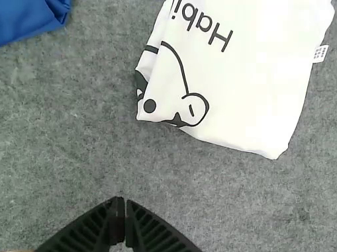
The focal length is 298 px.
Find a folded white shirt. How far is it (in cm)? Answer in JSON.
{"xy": [239, 73], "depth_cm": 24.5}
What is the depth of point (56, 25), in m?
0.230
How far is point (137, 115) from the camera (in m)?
0.237
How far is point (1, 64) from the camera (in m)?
0.229
